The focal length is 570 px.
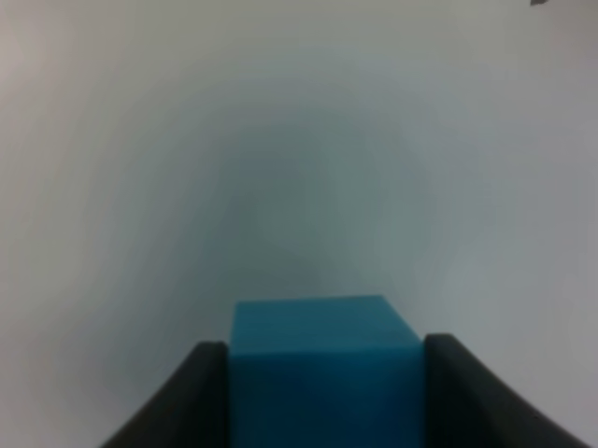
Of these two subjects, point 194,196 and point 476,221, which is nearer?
point 194,196

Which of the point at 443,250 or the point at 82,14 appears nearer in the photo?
the point at 82,14

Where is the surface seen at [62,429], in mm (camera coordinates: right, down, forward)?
(-35, 30, 85)

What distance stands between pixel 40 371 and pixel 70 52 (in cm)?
11.9

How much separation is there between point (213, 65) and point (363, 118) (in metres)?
0.068

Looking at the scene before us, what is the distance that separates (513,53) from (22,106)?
0.686 feet

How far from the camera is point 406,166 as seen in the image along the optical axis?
258 millimetres

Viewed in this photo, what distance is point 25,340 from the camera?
0.706 feet

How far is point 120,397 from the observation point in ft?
0.341

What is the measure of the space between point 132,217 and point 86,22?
0.071 metres

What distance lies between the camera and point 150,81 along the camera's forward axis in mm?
212

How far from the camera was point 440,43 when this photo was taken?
9.89 inches

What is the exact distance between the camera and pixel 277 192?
0.783 ft

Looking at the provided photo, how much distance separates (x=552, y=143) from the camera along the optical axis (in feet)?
0.933

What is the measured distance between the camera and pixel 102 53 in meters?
0.204

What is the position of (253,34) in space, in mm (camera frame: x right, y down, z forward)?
(-18, -74, 222)

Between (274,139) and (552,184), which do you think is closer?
(274,139)
